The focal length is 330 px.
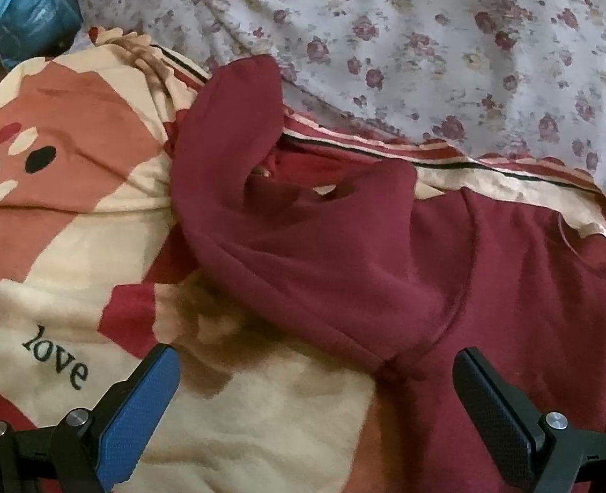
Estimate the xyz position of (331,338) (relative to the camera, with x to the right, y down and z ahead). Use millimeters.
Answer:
(13, 43, 151)

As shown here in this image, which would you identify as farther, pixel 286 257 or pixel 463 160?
pixel 463 160

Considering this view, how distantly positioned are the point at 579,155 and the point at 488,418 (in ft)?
1.105

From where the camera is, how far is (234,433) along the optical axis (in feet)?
0.432

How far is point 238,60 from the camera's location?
306 millimetres

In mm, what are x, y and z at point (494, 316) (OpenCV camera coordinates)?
(113, 41, 168)

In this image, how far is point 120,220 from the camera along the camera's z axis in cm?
23.3

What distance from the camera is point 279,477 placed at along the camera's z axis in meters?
0.119

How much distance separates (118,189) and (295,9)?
26.8cm

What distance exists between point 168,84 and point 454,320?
33.0 centimetres

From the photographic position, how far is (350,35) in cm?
29.6

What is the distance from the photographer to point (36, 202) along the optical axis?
195mm

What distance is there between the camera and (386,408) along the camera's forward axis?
0.145 metres

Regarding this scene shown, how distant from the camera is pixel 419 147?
1.013 ft

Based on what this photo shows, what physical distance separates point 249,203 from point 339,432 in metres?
0.188

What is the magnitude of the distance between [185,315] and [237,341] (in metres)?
0.039

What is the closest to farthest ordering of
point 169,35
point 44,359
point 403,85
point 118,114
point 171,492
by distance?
point 171,492 < point 44,359 < point 118,114 < point 403,85 < point 169,35

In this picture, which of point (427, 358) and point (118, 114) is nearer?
point (427, 358)

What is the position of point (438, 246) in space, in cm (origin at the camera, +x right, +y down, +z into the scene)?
(9.3, -0.1, 21.4)

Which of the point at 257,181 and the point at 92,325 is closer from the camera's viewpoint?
the point at 92,325

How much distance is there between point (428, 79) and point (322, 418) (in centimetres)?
31.2

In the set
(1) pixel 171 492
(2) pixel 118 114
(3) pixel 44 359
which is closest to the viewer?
(1) pixel 171 492

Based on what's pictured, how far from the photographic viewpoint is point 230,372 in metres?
0.158
